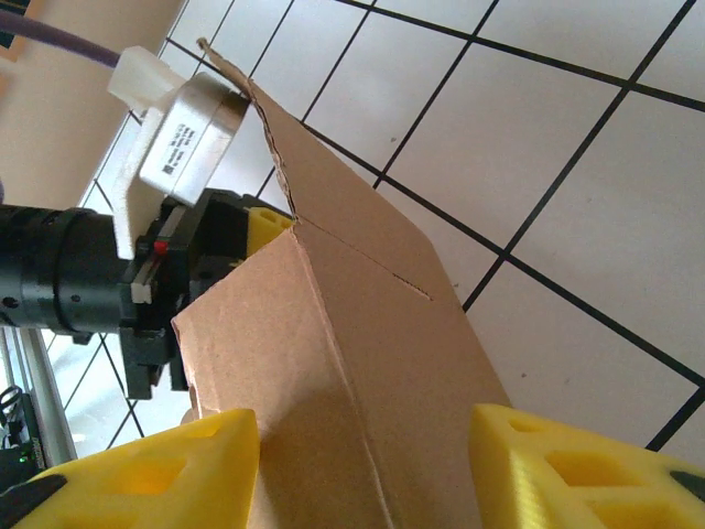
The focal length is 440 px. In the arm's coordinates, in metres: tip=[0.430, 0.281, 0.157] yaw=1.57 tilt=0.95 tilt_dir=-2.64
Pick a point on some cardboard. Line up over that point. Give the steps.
Cardboard: at (338, 335)
Where the gripper would land: (361, 429)
Offset right in the image ≈ 0.000 m
Offset up in the image ≈ 0.020 m
Image right, in the arm's axes = (cos(yaw), sin(yaw)) = (cos(1.57), sin(1.57)) = (0.001, 1.000)
Image up, in the arm's axes = (-sin(yaw), cos(yaw)) = (-1.000, 0.001)
Move = offset right × image right + offset up × image up = 0.000 × (0.001, 1.000) + 0.020 × (-1.000, 0.001) = (-0.020, 0.000) m
New position = tip + move = (0.430, 0.281) + (-0.020, 0.000) = (0.410, 0.281) m
Length of the move = √((-0.020)² + 0.000²) = 0.02000 m
Lined up already (within 0.02 m)? 0.02000 ≥ 0.02, so no
